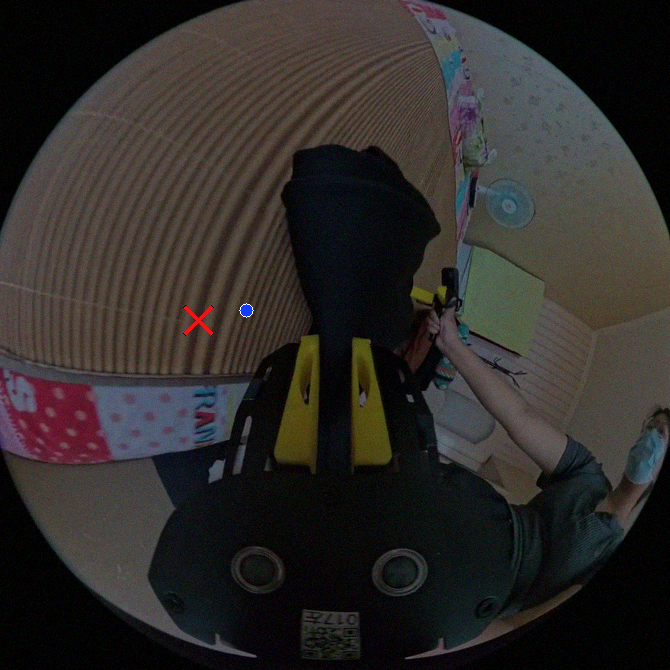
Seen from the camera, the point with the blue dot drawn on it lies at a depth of four inches.
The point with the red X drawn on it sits three inches from the camera.
